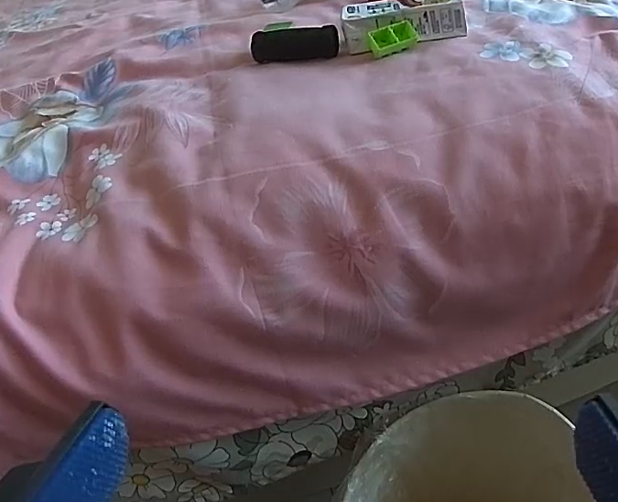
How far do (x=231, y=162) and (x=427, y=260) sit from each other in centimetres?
15.6

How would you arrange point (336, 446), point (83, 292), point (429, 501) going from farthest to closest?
point (429, 501)
point (336, 446)
point (83, 292)

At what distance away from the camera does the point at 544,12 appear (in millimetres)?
517

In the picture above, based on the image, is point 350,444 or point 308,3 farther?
point 308,3

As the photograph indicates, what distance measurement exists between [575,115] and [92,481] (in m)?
0.409

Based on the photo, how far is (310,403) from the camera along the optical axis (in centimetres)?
40.7

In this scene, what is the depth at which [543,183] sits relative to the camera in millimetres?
374

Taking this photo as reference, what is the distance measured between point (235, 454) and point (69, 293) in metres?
0.193

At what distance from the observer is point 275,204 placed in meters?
0.379

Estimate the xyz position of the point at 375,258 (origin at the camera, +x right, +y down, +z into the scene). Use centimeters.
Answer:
(4.4, 0.5, 37.1)

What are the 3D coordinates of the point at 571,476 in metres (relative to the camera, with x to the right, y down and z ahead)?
(0.247, 0.217, 0.461)

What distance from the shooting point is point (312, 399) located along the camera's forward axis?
405 millimetres

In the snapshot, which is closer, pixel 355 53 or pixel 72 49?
pixel 355 53

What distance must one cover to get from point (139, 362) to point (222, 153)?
164 mm

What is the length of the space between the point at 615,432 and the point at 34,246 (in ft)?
1.329

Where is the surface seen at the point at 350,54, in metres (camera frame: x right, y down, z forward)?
(0.038, -0.193, 0.527)

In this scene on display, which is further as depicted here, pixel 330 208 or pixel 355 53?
pixel 355 53

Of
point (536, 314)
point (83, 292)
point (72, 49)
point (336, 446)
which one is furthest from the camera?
point (72, 49)

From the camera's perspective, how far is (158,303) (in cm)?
36.2

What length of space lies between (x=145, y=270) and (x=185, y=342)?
0.180 feet

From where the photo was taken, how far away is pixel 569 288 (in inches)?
15.72

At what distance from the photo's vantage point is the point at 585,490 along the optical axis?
431mm

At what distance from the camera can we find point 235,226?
37.5 cm
